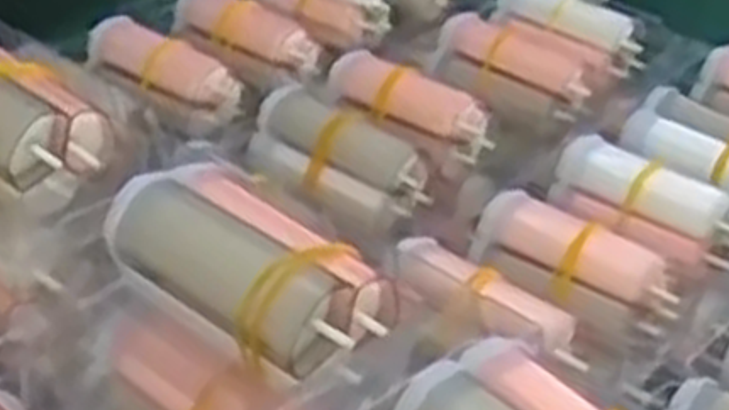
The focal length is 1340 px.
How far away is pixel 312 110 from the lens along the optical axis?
0.485 m

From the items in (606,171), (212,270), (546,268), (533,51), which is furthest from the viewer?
(533,51)

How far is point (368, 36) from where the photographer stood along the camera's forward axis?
0.585 m

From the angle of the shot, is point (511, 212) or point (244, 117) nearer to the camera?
point (511, 212)

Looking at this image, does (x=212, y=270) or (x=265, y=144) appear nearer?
(x=212, y=270)

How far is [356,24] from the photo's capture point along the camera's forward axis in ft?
1.915

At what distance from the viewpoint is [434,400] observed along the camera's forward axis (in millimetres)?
262

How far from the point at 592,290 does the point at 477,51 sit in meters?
0.160

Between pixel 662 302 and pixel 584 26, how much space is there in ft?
0.618

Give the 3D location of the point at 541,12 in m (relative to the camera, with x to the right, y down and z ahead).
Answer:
(0.077, -0.083, 0.587)

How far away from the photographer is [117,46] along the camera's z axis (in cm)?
53.3

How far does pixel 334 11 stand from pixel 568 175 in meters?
0.152

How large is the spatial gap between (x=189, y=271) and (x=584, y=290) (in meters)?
0.164

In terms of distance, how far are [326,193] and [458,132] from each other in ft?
0.216

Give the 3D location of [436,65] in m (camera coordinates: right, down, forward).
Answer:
(0.030, -0.058, 0.562)

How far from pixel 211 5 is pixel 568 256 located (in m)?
0.216

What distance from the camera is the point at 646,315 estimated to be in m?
0.422

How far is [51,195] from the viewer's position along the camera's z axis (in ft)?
1.157

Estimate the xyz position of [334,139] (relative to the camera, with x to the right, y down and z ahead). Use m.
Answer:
(-0.011, -0.023, 0.475)

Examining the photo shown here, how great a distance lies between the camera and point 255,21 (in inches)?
21.98

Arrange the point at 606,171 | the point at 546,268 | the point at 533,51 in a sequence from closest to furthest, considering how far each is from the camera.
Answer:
the point at 546,268 < the point at 606,171 < the point at 533,51

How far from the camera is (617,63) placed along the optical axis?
575 millimetres

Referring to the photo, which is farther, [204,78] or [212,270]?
[204,78]
